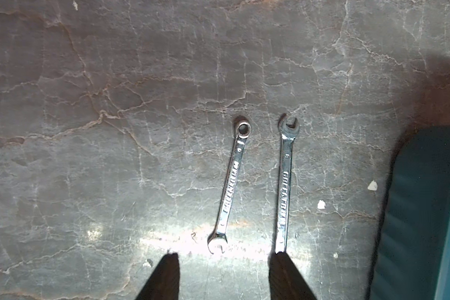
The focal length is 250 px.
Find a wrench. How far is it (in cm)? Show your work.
Pixel: (218, 238)
Edge pixels: (215, 251), (243, 119)
Apparent span = √((243 − 215)² + (251 − 119)²) = 135 px
True span ≈ 10.0 cm
Distance from the camera = focal length × true span ÷ apparent span = 250 × 10.0 ÷ 135 = 18.5 cm
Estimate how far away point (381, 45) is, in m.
0.213
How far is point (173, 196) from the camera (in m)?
0.194
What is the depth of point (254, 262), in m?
0.205
